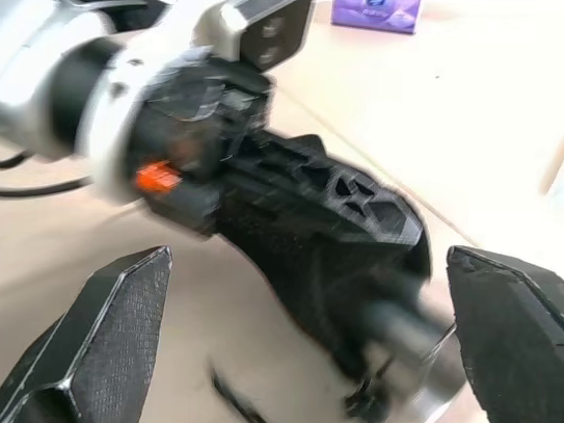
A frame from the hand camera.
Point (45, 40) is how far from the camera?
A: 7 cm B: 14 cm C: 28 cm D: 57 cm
B
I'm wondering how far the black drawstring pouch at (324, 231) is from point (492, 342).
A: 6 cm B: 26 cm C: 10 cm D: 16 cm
A
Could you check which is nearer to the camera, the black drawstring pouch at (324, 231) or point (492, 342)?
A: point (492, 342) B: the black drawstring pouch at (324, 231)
A
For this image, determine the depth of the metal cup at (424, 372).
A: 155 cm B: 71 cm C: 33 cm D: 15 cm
D
